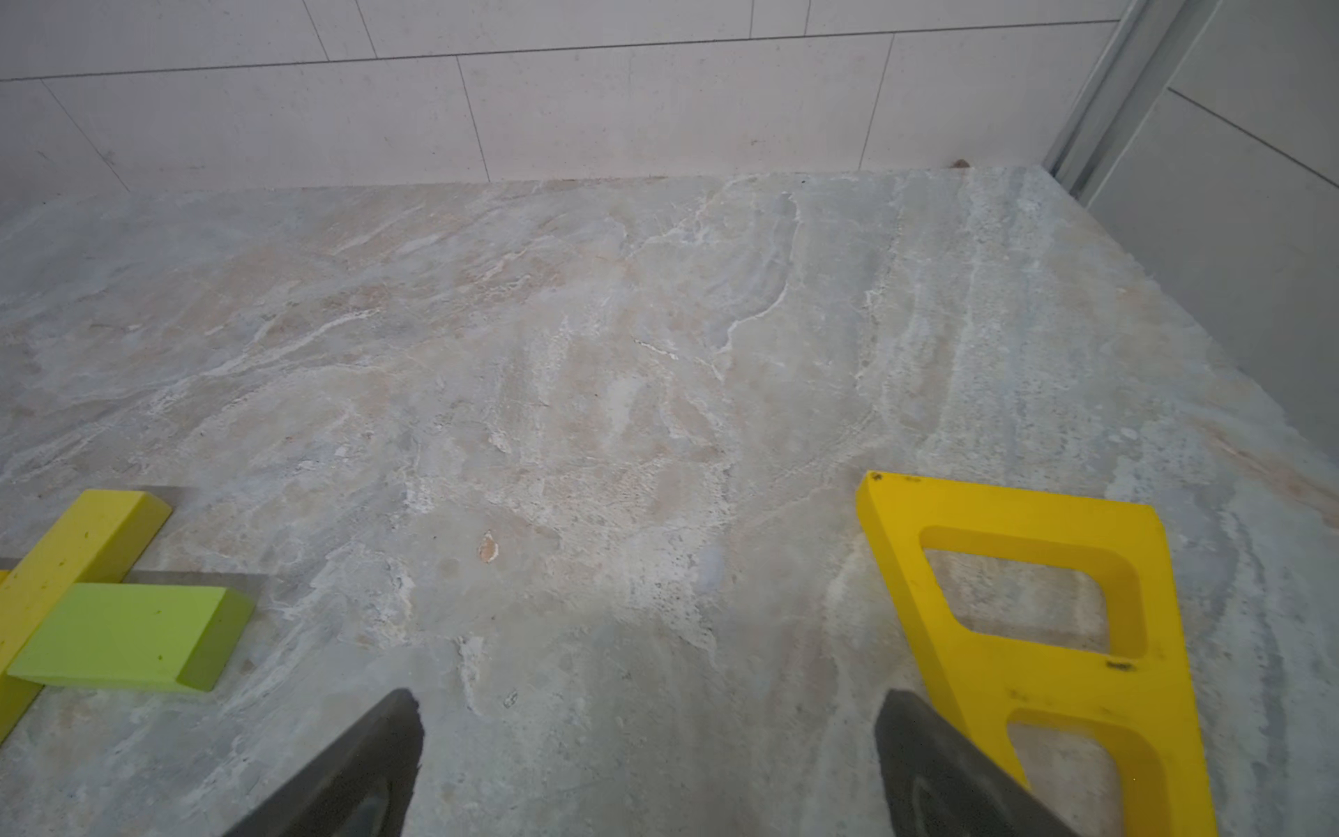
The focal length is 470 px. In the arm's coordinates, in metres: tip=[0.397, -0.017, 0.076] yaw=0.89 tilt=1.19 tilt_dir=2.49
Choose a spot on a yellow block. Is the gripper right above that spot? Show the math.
Yellow block: pixel (1123, 695)
Going straight down, the gripper lands at: (663, 773)
Error right in the image: about 0.136 m
Error up in the image: about 0.016 m
Image right, in the arm's axes = (cos(yaw), sin(yaw)) = (cos(0.89), sin(0.89)) = (0.629, 0.777)
Image up, in the arm's axes = (-sin(yaw), cos(yaw)) = (-0.777, 0.629)
Move = error right * image right + error up * image up = 0.136 * (0.629, 0.777) + 0.016 * (-0.777, 0.629) = (0.073, 0.116) m
New position = tip + move = (0.397, -0.017) + (0.073, 0.116) = (0.470, 0.099) m
Length of the move = sqrt(0.073^2 + 0.116^2) = 0.137 m
Lined up (within 0.02 m)? 0.137 >= 0.02, so no
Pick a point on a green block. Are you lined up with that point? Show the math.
Green block: pixel (150, 637)
Going straight down, the gripper lands at: (663, 773)
Error right in the image: about -0.178 m
Error up in the image: about 0.034 m
Image right, in the arm's axes = (cos(yaw), sin(yaw)) = (cos(0.89), sin(0.89)) = (0.629, 0.777)
Image up, in the arm's axes = (-sin(yaw), cos(yaw)) = (-0.777, 0.629)
Move = error right * image right + error up * image up = -0.178 * (0.629, 0.777) + 0.034 * (-0.777, 0.629) = (-0.138, -0.117) m
New position = tip + move = (0.397, -0.017) + (-0.138, -0.117) = (0.259, -0.134) m
Length of the move = sqrt((-0.138)^2 + (-0.117)^2) = 0.181 m
Lined up (within 0.02 m)? 0.181 >= 0.02, so no
